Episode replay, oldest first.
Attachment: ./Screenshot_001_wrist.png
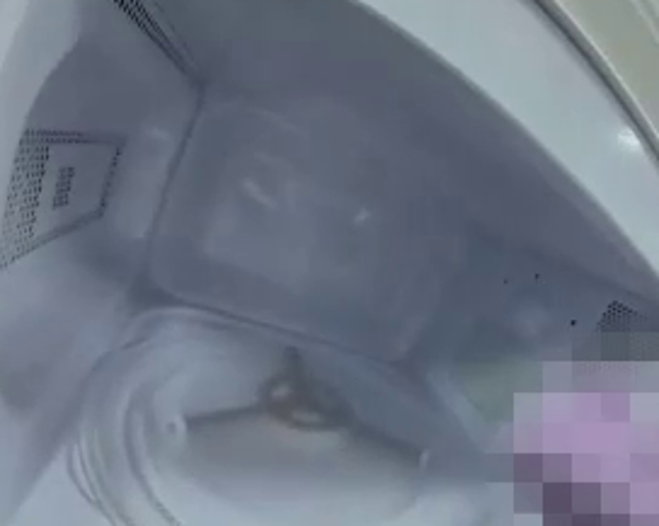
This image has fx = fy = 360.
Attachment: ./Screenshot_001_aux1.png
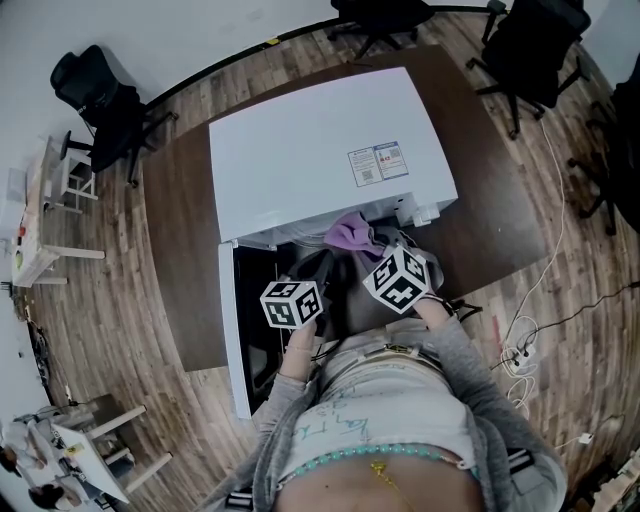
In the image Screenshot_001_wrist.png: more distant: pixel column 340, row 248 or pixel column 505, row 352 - Pixel column 340, row 248
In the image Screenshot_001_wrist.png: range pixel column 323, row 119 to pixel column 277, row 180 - 7 cm
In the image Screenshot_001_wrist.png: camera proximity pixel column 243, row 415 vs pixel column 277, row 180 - Pixel column 243, row 415
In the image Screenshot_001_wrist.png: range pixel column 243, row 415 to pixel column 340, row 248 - 19 cm
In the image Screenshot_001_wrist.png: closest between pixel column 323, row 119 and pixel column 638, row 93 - Pixel column 323, row 119
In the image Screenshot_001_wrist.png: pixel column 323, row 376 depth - 31 cm
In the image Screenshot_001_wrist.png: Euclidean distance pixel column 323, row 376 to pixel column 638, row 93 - 300 cm
